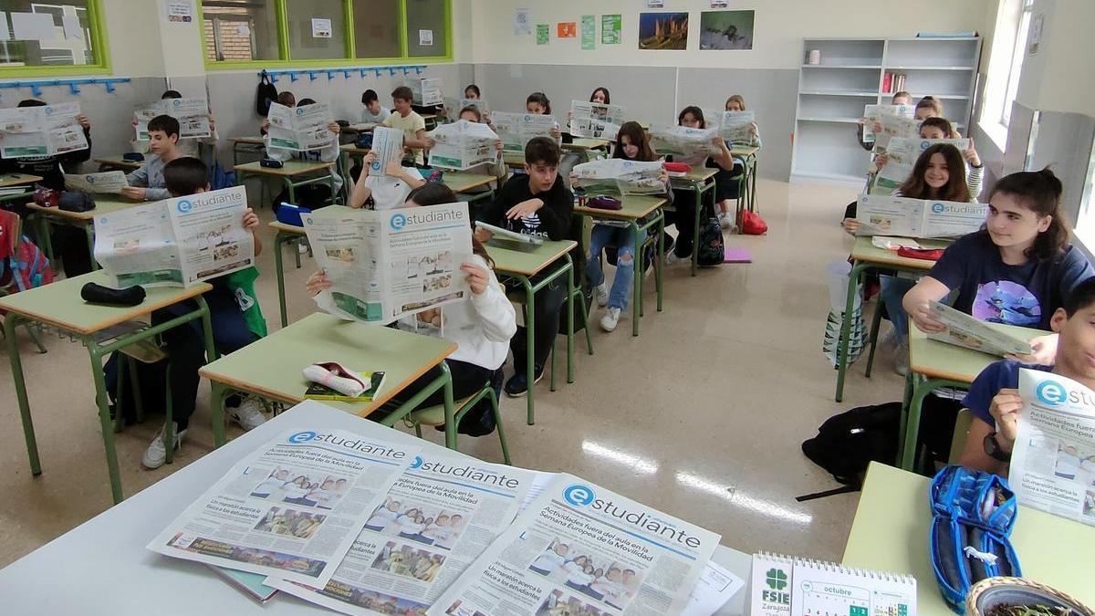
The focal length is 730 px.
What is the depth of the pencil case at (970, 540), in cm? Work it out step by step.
Endpoints: (955, 465), (963, 615)
Physical size ≈ 23.9 cm
Size in pixels = √((963 - 955)² + (615 - 465)²) = 150 px
Distance from the camera = focal length × physical size / size in pixels = 730 × 23.9 / 150 = 116.3 cm
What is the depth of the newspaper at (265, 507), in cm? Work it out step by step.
Endpoints: (148, 546), (416, 453)
Physical size ≈ 41.3 cm
Size in pixels = √((416 - 148)² + (546 - 453)²) = 284 px
Distance from the camera = focal length × physical size / size in pixels = 730 × 41.3 / 284 = 106.2 cm
